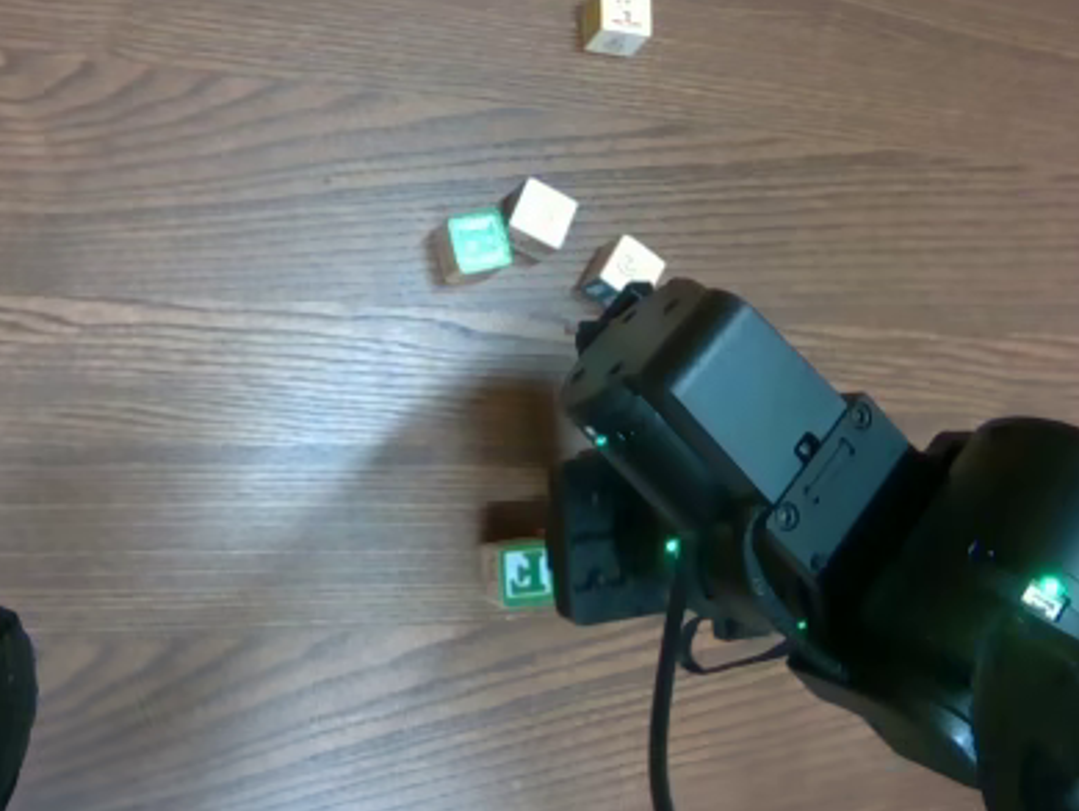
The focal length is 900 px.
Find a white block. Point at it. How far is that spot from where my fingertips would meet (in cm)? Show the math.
Where the fingertips would meet: at (481, 660), depth ≈ 9.5 cm
White block: at (538, 211), depth ≈ 47.4 cm
Ahead = object depth - fingertip depth = 47.4 - 9.5 = 37.9 cm
Right of the fingertips ≈ 2.6 cm
Down from the fingertips ≈ -10.2 cm
Straight-line distance = √(ahead² + right² + down²) = √(37.9² + 2.6² + (-10.2)²) = 39.3 cm
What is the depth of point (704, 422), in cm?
23.8
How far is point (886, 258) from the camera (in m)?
0.576
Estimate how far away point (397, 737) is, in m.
0.446
